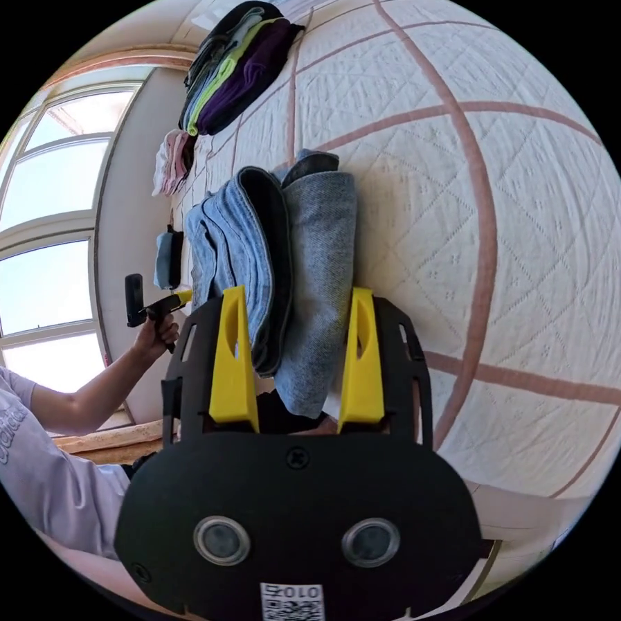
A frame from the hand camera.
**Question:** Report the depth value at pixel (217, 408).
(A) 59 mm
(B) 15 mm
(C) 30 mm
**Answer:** A

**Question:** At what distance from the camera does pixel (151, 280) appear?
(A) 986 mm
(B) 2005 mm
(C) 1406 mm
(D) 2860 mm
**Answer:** A

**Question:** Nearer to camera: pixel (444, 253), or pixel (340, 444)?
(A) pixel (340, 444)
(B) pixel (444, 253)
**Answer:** A

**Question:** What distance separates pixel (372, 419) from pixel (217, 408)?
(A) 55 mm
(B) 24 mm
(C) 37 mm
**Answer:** A

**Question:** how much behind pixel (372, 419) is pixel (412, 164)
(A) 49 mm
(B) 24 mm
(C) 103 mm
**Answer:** A

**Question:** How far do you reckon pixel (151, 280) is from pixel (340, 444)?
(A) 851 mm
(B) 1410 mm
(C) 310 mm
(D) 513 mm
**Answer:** B

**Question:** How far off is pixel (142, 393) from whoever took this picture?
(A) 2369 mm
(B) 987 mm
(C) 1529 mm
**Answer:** B

